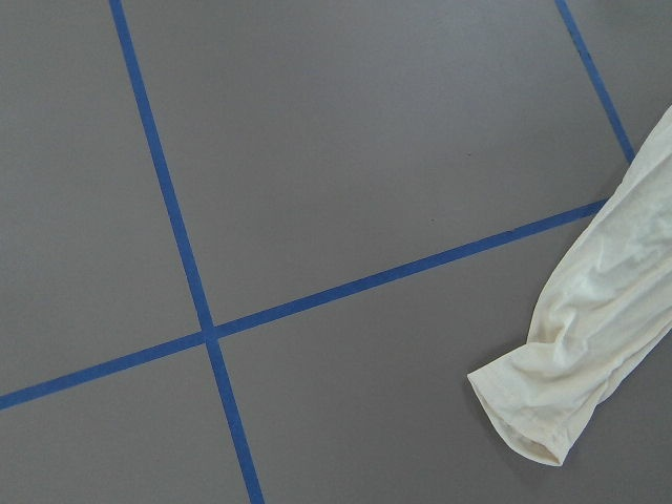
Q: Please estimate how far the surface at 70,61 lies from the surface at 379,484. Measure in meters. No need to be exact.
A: 0.44m.
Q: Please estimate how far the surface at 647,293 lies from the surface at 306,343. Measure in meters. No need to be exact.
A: 0.29m.
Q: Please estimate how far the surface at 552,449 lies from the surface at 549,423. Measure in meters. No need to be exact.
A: 0.02m.
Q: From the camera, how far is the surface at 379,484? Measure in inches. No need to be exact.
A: 15in.
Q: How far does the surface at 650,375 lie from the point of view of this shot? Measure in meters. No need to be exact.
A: 0.40m.
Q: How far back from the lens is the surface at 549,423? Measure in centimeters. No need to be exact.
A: 38cm.
